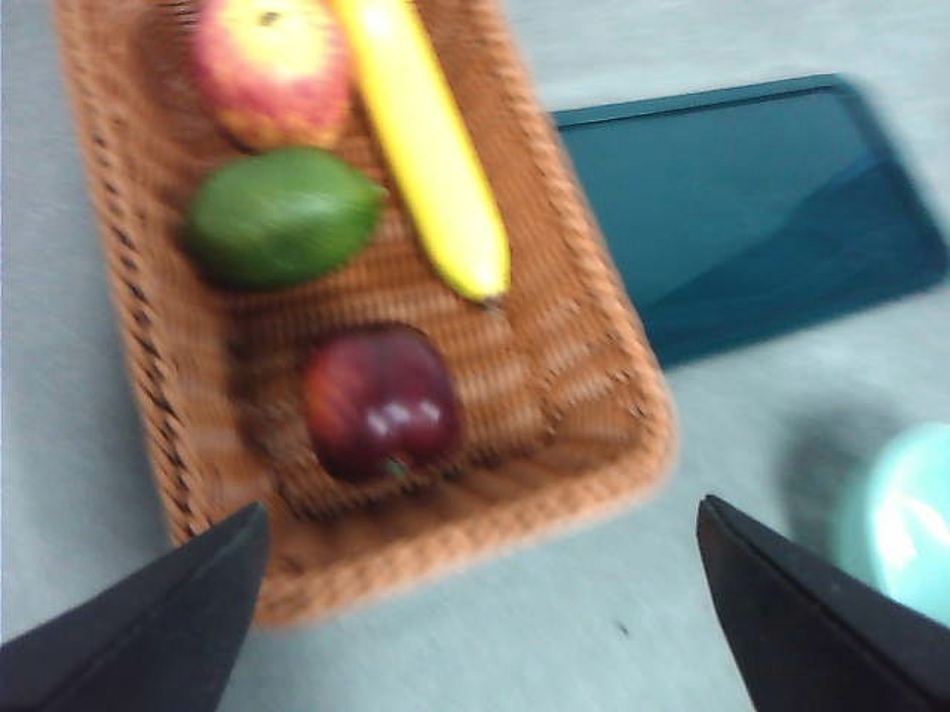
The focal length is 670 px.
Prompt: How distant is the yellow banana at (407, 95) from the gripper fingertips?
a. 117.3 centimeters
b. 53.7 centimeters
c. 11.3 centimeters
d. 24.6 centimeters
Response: d

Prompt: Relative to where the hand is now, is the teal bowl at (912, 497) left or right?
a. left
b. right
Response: b

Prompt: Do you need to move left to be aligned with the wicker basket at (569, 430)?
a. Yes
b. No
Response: b

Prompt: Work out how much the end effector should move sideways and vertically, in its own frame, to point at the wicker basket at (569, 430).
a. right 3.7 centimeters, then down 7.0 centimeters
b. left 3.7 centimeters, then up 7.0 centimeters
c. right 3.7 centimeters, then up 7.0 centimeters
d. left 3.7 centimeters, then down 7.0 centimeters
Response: a

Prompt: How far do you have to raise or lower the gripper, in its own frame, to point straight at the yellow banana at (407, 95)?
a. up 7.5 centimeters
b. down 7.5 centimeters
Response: a

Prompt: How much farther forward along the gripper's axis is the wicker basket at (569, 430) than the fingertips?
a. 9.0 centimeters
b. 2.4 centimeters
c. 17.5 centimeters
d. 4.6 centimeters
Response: c

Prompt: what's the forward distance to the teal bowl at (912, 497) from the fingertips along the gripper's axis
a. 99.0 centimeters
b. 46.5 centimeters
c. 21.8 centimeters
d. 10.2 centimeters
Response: c

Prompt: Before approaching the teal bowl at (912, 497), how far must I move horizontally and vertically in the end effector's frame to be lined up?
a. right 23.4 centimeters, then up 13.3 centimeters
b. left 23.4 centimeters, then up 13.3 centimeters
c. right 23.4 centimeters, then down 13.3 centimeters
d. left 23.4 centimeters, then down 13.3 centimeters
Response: c

